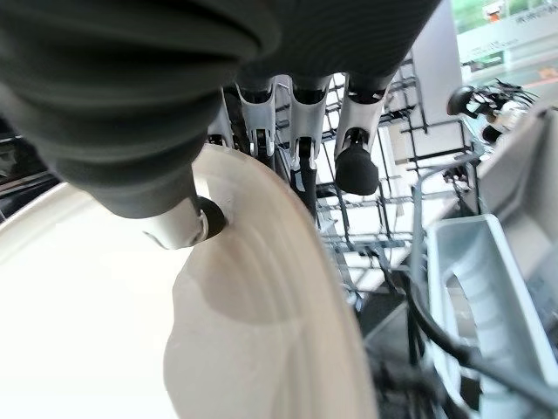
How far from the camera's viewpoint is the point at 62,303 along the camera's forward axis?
148mm

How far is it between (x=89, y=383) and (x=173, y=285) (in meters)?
0.060

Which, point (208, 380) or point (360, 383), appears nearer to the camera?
point (360, 383)

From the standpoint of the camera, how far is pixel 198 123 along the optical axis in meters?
0.060

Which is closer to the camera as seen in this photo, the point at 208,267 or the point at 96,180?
the point at 96,180

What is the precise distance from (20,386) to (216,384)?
0.103 metres

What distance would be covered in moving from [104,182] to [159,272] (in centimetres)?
9.2

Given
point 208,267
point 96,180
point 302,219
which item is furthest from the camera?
point 208,267

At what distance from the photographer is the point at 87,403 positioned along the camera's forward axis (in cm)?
12.9

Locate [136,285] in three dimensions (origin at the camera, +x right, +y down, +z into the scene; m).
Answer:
(-0.069, 0.033, 0.147)

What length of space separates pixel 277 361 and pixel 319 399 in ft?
0.069

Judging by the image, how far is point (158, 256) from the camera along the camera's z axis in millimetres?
146

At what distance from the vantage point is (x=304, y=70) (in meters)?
0.073

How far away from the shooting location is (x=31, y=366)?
0.455 ft

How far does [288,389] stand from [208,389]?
1.57 inches

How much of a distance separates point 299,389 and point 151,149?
0.287ft

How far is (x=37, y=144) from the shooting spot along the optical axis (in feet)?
0.175

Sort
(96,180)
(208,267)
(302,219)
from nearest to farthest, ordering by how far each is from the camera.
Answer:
(96,180) → (302,219) → (208,267)

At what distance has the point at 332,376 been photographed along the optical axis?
8.1cm

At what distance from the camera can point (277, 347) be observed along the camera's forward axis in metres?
0.102

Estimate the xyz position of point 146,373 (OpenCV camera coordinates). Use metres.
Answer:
(-0.056, 0.071, 0.131)

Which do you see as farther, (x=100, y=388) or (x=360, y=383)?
(x=100, y=388)

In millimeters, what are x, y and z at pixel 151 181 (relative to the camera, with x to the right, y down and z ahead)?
(-26, -10, 63)
